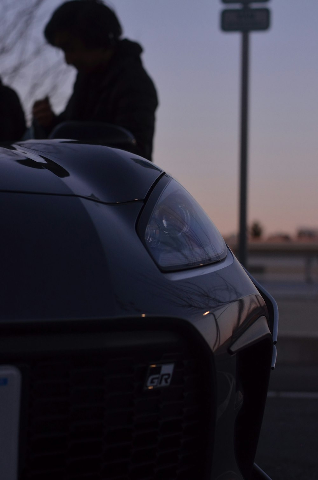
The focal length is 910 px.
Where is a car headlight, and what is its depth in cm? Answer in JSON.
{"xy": [179, 229], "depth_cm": 181.7}
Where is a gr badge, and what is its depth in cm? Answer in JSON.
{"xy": [159, 376], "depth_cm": 163.1}
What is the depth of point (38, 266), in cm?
160.4
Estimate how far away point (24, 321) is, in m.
1.549
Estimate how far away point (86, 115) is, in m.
2.688
